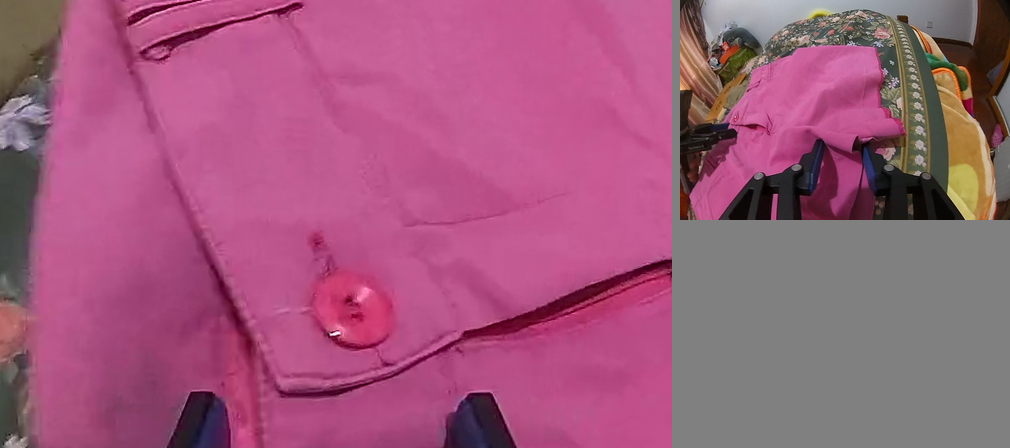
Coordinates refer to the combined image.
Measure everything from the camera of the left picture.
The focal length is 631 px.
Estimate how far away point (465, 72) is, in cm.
16.9
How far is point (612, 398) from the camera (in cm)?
14.1
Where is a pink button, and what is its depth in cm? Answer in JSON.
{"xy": [351, 311], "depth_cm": 12.2}
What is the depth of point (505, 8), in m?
0.183
